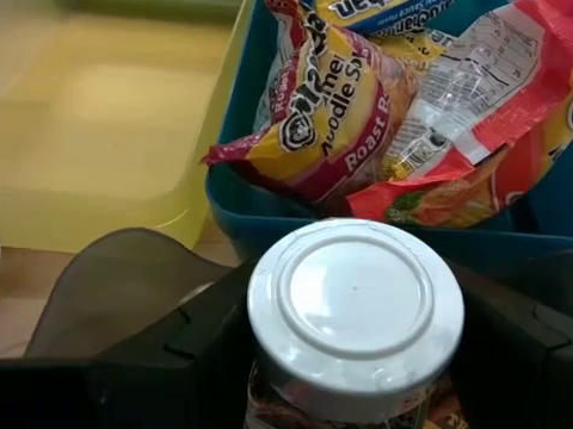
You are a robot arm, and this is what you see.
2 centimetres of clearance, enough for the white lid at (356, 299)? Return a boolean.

false

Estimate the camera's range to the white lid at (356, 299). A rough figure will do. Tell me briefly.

The white lid at (356, 299) lies at roughly 8 centimetres from the camera.

